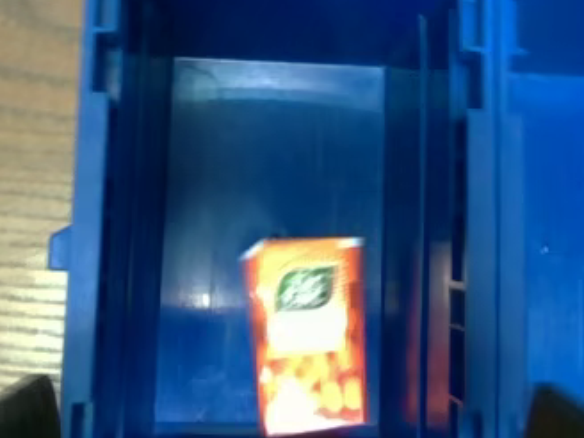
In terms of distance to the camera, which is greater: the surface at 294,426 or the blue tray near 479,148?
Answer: The surface at 294,426
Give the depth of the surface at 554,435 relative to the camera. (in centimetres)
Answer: Approx. 8.0 cm
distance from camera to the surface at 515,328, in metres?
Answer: Approx. 0.132 m
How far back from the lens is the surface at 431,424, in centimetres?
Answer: Approx. 15.5 cm
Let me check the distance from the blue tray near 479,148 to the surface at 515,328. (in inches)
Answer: Approx. 1.6 in
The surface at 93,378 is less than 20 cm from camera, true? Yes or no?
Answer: Yes
